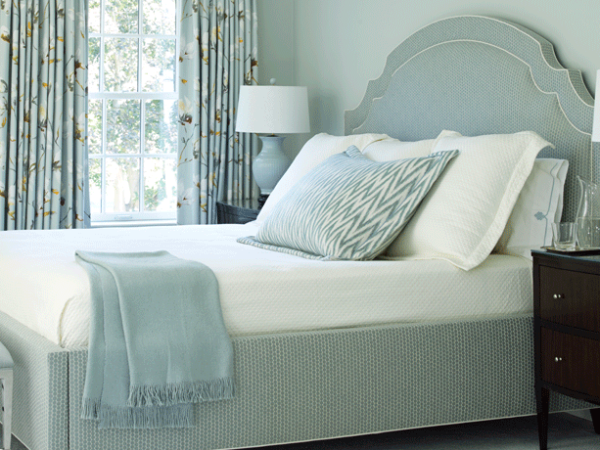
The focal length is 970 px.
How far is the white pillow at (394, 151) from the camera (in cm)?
408.6
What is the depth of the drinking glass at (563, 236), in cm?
330.7
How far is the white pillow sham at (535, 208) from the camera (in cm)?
363.1
